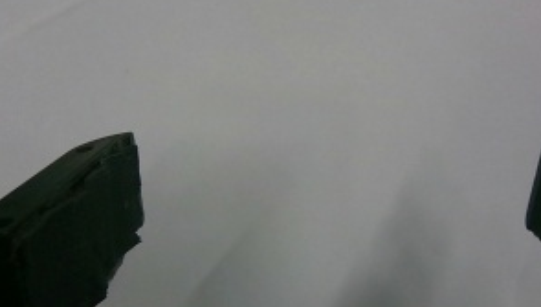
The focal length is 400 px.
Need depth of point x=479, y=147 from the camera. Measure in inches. around 6.4 in
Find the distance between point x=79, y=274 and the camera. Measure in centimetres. around 7.0 cm
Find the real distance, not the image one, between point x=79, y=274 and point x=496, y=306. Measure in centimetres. around 12.2 cm
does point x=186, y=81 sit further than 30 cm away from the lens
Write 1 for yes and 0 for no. 0
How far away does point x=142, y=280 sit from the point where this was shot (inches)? around 4.8 in
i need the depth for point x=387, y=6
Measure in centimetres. around 21.4 cm
